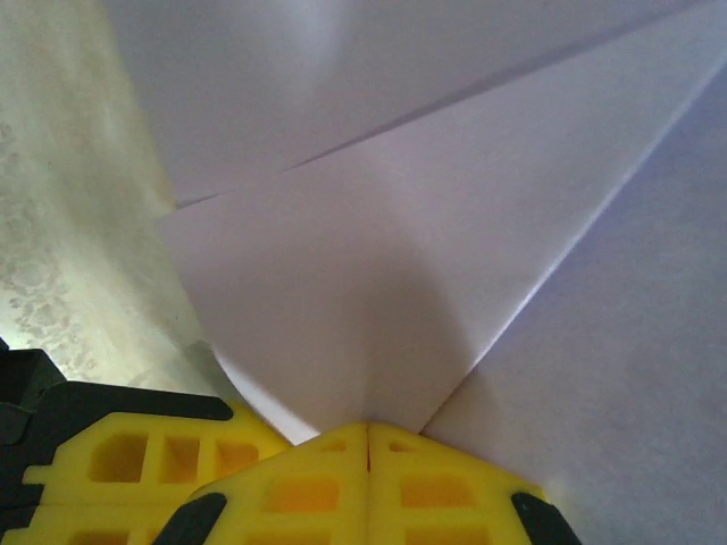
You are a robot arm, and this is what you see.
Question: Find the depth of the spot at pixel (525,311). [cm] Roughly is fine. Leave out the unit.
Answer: 6

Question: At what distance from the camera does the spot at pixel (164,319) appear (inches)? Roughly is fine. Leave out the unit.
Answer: 6

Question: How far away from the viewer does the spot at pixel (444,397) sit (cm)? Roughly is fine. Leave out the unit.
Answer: 8

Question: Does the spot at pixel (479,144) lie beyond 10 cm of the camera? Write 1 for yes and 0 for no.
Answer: 0

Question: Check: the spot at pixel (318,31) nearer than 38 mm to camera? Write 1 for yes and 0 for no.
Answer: 0

